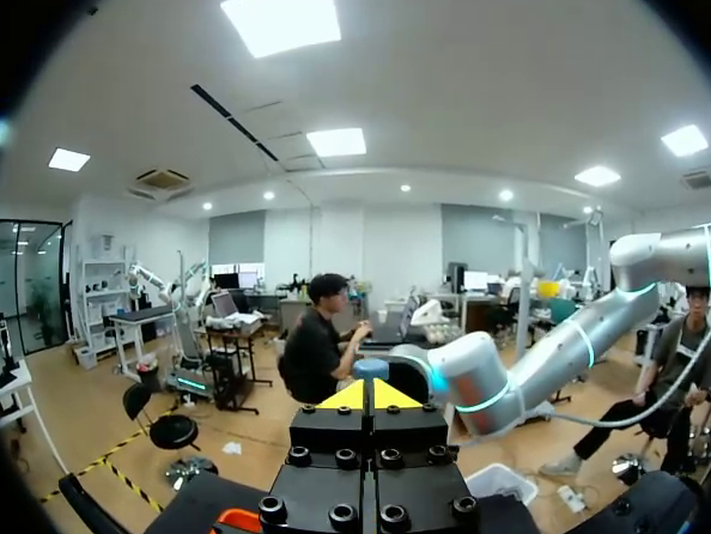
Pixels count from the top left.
The spot at [431, 292] is more remote from the camera than the spot at [206, 431] by 3.50 m.
Measured from the camera, the farther of the spot at [177, 188] and the spot at [527, 280] is the spot at [177, 188].
The estimated distance from the spot at [553, 323] to the spot at [177, 188] is 5.29 m.
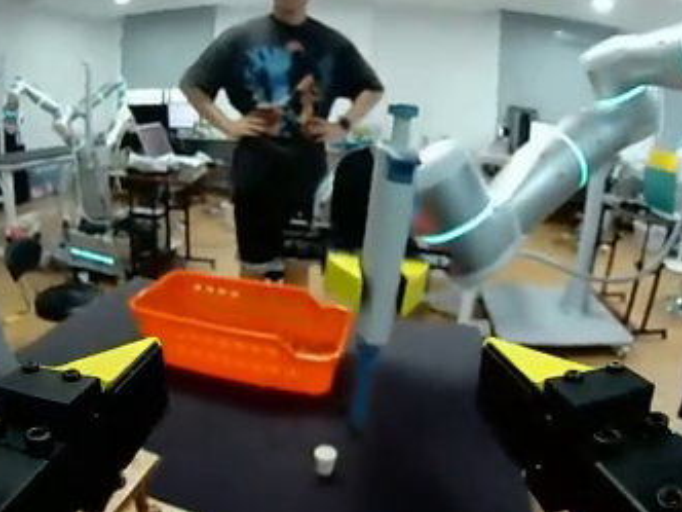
The spot at [136, 50] is more remote from the camera than the spot at [481, 266] by 4.85 m.
Measured from the camera, the farther of the spot at [487, 81] and the spot at [420, 188] is the spot at [487, 81].
The estimated distance from the spot at [487, 81] to the spot at [420, 188] is 5.07 m.
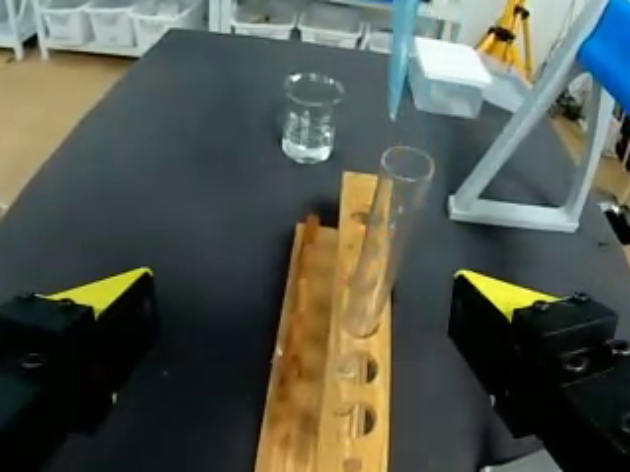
The spot at [344, 76] is more remote from the camera than the spot at [356, 236] by 0.33 m.
Measured from the camera, the farther of the spot at [214, 202] and the spot at [85, 89] is the spot at [85, 89].
The estimated distance from the spot at [336, 89] to the spot at [85, 89] is 1.90 m.
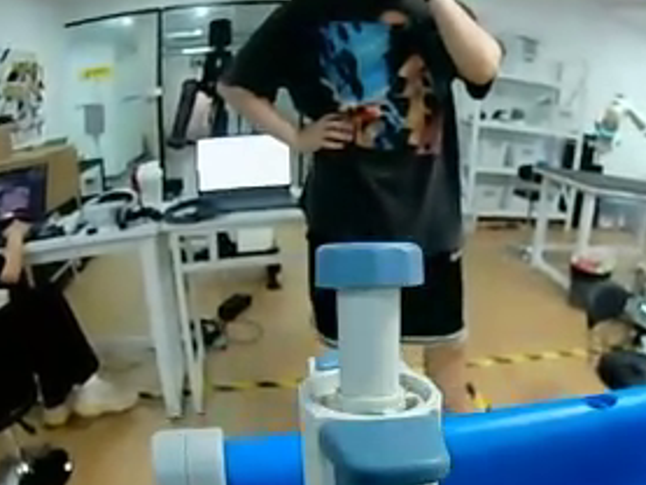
The spot at [623, 82] is more remote from the camera than the spot at [546, 479] by 4.30 m.
Measured from the camera, the farther of the spot at [78, 204] and the spot at [609, 115] is the spot at [78, 204].
The estimated distance from the spot at [78, 204] to the spot at [546, 479] is 3.68 m.
